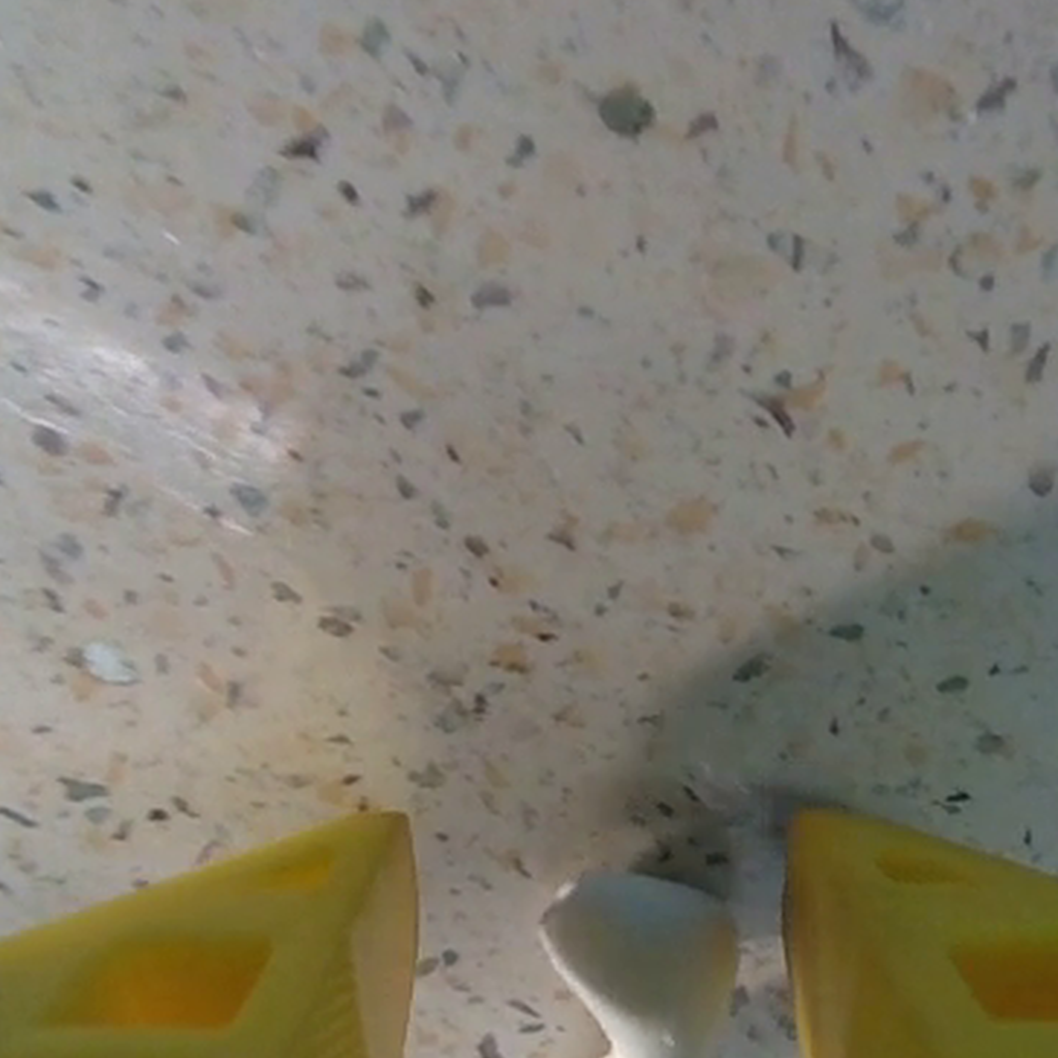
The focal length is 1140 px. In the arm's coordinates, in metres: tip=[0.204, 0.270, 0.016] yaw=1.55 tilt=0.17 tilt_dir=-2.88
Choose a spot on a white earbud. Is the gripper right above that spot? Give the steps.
White earbud: pixel (637, 983)
Going straight down, the gripper lands at: (602, 826)
Offset right in the image ≈ 0.003 m
Offset up in the image ≈ -0.008 m
Image right, in the arm's axes = (cos(yaw), sin(yaw)) = (cos(1.55), sin(1.55)) = (0.021, 1.000)
Image up, in the arm's axes = (-sin(yaw), cos(yaw)) = (-1.000, 0.021)
Move = offset right · image right + offset up · image up = 0.003 · (0.021, 1.000) + (-0.008) · (-1.000, 0.021) = (0.008, 0.003) m
Goal = tip + move = (0.204, 0.270) + (0.008, 0.003) = (0.212, 0.273) m
Distance to move = √(0.008² + 0.003²) = 0.009 m
Lined up (within 0.02 m)? 0.009 < 0.02, so yes
